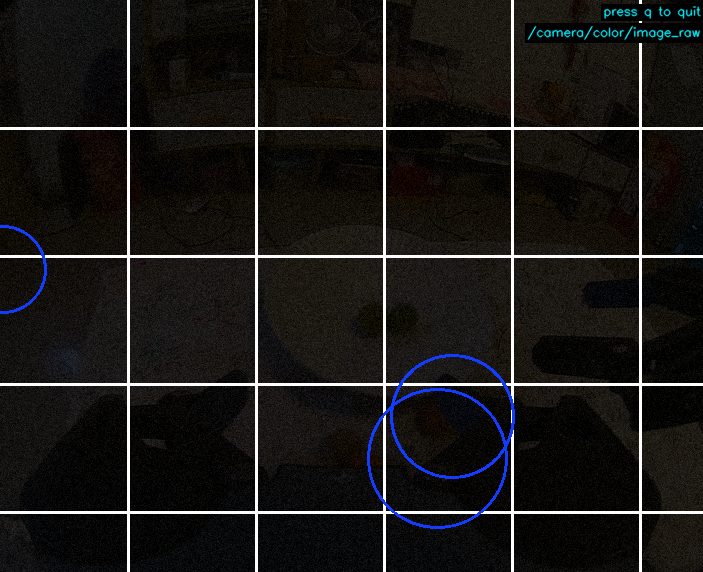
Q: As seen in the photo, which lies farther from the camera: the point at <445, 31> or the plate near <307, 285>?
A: The point at <445, 31>
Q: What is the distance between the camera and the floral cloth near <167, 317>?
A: 298 millimetres
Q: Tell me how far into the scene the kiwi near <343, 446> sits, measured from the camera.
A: 215 millimetres
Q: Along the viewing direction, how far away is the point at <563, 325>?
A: 345 millimetres
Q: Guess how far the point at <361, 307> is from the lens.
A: 302 millimetres
